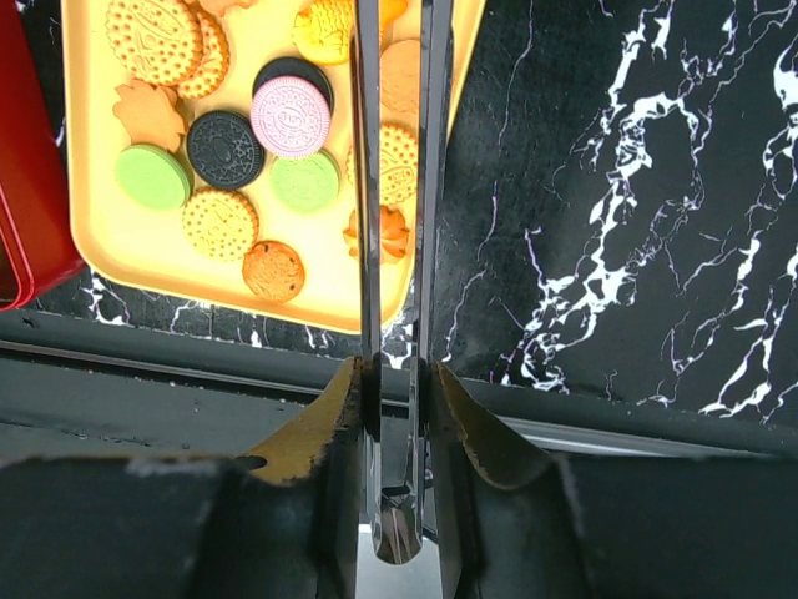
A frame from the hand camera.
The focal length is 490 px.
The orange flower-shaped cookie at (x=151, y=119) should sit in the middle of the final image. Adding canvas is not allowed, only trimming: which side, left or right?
right
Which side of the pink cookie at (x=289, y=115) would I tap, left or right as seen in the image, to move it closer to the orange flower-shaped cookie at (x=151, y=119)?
right
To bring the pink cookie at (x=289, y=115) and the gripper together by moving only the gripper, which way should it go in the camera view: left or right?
left
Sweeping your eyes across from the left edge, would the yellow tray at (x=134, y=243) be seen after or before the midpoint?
before
